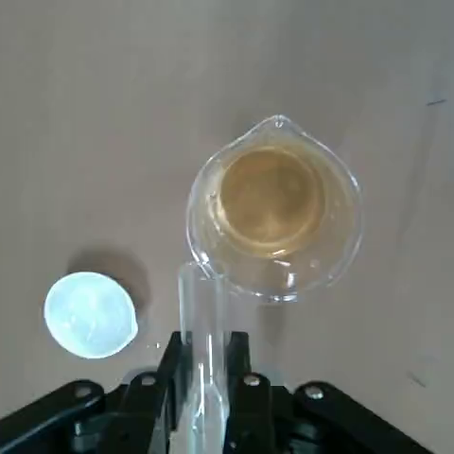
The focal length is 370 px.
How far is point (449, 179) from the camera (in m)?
0.25
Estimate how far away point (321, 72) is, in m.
0.23
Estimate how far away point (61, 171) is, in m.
0.26
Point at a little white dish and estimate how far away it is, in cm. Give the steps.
Location: (89, 315)
Endpoints: (69, 274), (110, 355)
Size in the image = √((110 − 69)² + (355 − 274)²) = 91 px
Real size ≈ 6.6 cm
Depth = focal length × real size / size in the image = 370 × 6.6 / 91 = 26.8 cm
